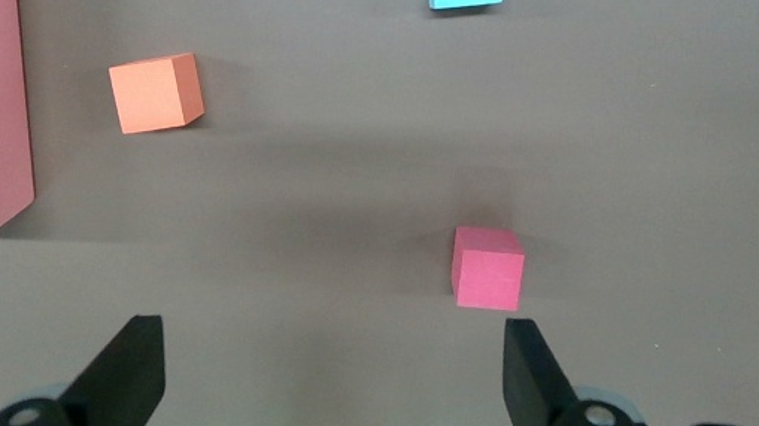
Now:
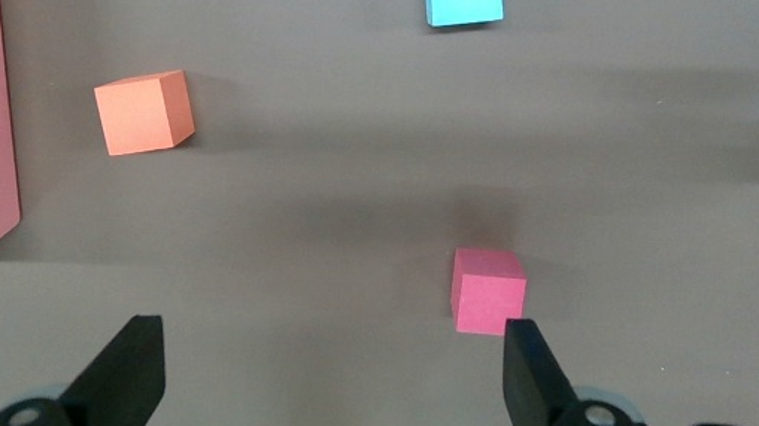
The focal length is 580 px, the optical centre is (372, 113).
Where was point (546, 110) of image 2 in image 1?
[544, 93]
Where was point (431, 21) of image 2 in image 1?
[433, 4]
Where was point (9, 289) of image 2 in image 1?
[23, 266]
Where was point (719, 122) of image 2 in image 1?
[710, 105]
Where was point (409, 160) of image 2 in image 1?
[411, 140]
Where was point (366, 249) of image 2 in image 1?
[369, 227]
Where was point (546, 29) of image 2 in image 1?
[544, 13]
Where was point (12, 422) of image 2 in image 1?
on the gripper
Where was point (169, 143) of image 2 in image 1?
[180, 122]
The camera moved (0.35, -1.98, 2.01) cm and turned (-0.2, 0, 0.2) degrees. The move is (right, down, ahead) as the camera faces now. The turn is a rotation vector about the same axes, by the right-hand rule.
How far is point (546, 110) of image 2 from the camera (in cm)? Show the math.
In image 1: (544, 93)
Lens distortion: small
Corrected for the turn = (544, 93) rotated by (0.2, 0, -0.2) degrees = (544, 90)
Parallax in y = 90 - 110 = -20 px
Pixels from centre = 90 - 113 = -23 px
Depth = (focal length · move down - pixels from centre · move ahead) / parallax = (580 · (-1.98) - (-23) · 2.01) / (-20) = (-1148.4 - (-46.23)) / (-20) = -1102.17 / (-20) = 55.1 cm
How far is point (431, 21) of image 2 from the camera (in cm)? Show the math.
In image 1: (433, 4)
Lens distortion: small
Corrected for the turn = (433, 4) rotated by (0.2, 0, -0.2) degrees = (433, 2)
Parallax in y = 2 - 21 = -19 px
Pixels from centre = 2 - 113 = -111 px
Depth = (focal length · move down - pixels from centre · move ahead) / parallax = (580 · (-1.98) - (-111) · 2.01) / (-19) = (-1148.4 - (-223.11)) / (-19) = -925.29 / (-19) = 48.7 cm
